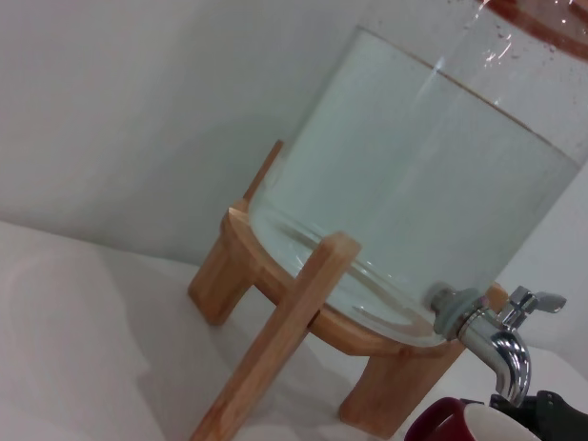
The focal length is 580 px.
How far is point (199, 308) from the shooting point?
0.43 meters

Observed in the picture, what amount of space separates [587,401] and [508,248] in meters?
0.60

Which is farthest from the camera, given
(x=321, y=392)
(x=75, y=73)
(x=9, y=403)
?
(x=321, y=392)

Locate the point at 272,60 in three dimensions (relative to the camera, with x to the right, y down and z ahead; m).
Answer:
(-0.016, -0.118, 0.428)

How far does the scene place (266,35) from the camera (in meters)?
0.42

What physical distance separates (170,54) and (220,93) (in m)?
0.05

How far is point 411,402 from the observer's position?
40.2 cm

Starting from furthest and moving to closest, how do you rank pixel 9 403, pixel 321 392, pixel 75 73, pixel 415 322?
pixel 321 392
pixel 75 73
pixel 415 322
pixel 9 403

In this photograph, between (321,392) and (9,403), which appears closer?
(9,403)

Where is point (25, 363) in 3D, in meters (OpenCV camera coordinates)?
(-0.136, 0.073, 0.296)

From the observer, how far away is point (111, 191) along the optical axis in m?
0.43

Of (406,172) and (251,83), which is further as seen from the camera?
(251,83)

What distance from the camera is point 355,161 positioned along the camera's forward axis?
0.30 metres

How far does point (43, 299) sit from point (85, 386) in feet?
0.23

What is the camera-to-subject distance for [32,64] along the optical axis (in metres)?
0.36

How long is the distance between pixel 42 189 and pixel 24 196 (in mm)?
13

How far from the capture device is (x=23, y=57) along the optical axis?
14.06 inches

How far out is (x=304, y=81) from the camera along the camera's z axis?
449 millimetres

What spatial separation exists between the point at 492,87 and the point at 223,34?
0.21 metres

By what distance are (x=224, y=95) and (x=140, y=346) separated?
18.8 cm

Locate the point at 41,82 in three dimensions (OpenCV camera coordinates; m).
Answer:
(-0.160, -0.088, 0.370)

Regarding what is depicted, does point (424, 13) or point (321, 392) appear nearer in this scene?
point (424, 13)

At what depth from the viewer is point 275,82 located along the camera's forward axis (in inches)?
17.30
